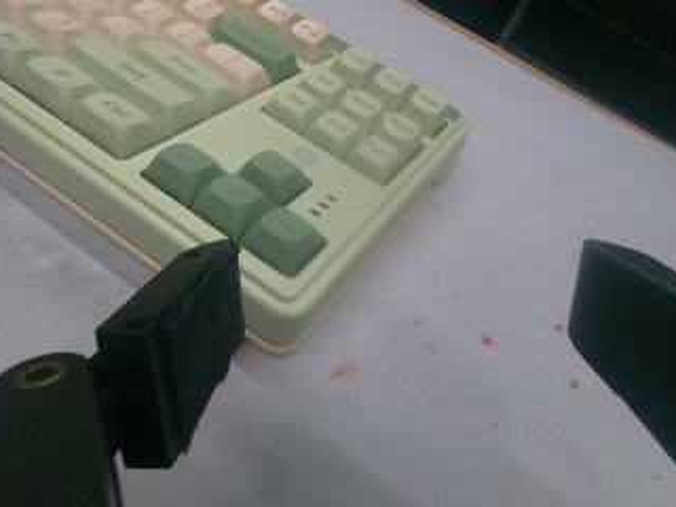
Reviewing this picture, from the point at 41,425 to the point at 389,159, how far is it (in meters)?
0.14

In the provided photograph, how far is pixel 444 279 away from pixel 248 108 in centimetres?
10.3

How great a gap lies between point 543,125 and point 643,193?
0.279ft

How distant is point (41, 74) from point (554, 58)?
1.64 metres

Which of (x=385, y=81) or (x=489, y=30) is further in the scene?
(x=489, y=30)

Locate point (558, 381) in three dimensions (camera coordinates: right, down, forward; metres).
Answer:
(0.084, 0.049, 0.168)

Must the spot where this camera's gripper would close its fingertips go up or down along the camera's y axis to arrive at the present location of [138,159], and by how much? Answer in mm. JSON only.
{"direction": "up", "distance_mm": 36}

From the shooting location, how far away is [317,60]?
0.21m

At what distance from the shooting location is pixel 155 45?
0.18m

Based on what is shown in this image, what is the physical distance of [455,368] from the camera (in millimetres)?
158

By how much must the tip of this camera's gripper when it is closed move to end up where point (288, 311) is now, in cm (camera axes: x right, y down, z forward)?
(-3.1, 1.0, 1.8)

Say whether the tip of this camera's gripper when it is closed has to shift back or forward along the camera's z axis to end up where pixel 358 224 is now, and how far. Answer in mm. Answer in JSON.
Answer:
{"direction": "forward", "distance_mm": 43}

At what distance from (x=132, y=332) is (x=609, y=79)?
5.591ft

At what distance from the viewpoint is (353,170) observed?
0.17 metres

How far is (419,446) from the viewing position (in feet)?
0.44

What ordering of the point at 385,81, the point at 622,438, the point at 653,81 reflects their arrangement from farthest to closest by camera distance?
1. the point at 653,81
2. the point at 385,81
3. the point at 622,438

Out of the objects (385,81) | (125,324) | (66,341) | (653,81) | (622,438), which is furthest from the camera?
(653,81)

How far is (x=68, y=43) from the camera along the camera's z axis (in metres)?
0.17

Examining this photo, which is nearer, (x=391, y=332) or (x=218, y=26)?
(x=391, y=332)

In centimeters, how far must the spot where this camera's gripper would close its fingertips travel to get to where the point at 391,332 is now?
5.3

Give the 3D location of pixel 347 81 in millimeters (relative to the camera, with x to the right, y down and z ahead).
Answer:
(5, -77, 206)

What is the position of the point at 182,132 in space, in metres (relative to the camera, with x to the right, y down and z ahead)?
(-0.053, -0.042, 0.163)

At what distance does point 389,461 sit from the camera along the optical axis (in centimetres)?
12.9

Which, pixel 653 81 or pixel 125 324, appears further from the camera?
pixel 653 81

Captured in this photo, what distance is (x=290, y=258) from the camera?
13.3cm

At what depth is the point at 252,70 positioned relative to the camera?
184 mm

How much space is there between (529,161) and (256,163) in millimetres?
202
